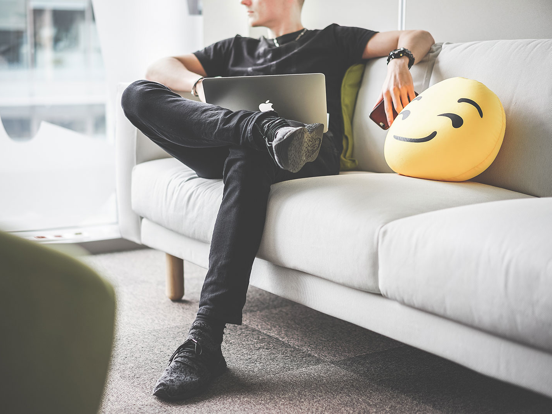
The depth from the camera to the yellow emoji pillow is 2.0 meters.
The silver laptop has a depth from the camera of 2.2 meters.
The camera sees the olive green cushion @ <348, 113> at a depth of 2.6 meters.
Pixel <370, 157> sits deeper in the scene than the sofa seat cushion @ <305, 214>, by 0.6 meters.
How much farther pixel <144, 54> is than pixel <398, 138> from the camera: 1.1 meters.
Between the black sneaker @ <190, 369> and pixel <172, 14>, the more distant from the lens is pixel <172, 14>.
